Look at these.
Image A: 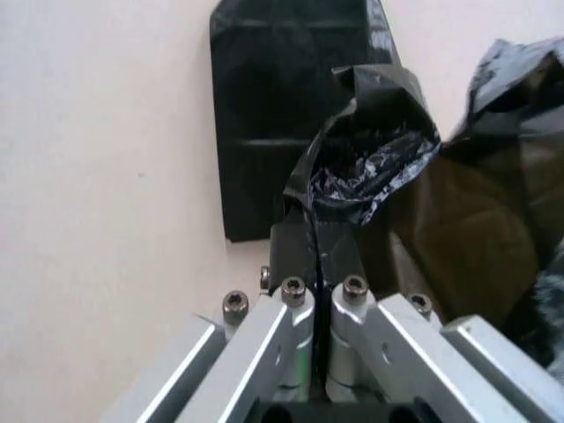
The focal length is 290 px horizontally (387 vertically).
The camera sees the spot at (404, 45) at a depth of 45.9 centimeters.
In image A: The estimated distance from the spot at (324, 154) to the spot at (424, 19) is 43.3 centimeters.
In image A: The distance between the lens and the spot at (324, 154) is 13.9 centimeters.
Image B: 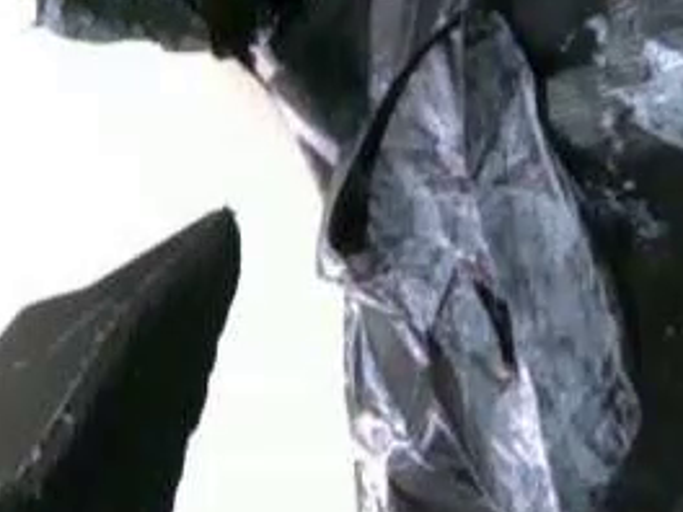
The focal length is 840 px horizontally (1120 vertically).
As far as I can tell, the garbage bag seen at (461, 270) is 15.7 centimeters from the camera.
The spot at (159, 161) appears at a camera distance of 21.7 centimeters.
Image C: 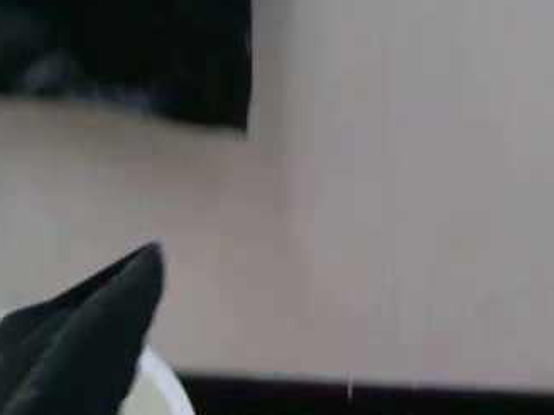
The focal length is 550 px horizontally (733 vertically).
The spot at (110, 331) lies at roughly 9.2 centimeters from the camera.
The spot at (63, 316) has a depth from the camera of 9.0 centimeters.
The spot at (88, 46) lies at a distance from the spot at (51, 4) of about 3.9 centimeters.
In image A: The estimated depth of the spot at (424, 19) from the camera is 45.3 centimeters.
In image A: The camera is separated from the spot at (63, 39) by 32.8 centimeters.
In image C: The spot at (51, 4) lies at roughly 50.2 centimeters from the camera.
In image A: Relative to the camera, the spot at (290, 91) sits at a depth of 38.9 centimeters.
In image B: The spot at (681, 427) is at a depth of 15.4 centimeters.
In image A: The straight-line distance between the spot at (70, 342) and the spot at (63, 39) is 33.7 centimeters.
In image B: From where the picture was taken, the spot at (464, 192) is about 15.1 centimeters away.
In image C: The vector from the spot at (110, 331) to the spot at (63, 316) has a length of 0.7 centimeters.
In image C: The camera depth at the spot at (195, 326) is 63.9 centimeters.
